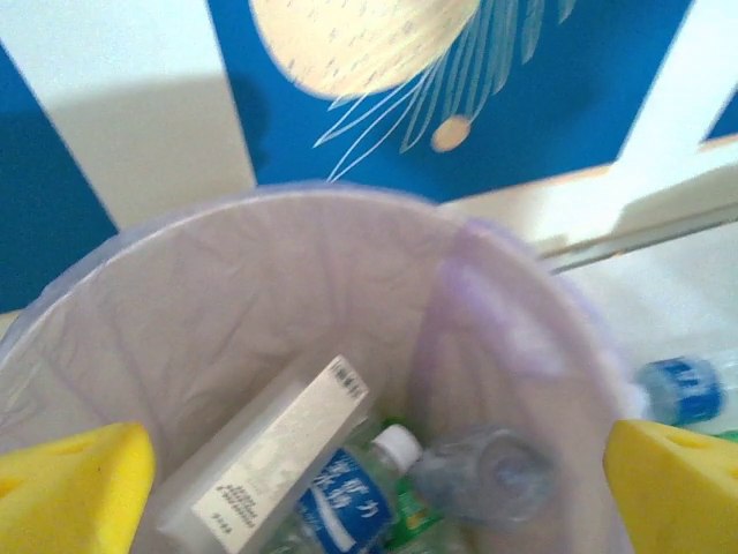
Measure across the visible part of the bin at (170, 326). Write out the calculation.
Actual span ≈ 25.8 cm
Edge pixels: (45, 290), (637, 415)
Apparent span = sqrt((637 - 45)^2 + (415 - 290)^2) = 605 px
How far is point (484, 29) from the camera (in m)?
0.362
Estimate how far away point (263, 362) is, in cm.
34.6
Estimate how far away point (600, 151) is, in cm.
51.3
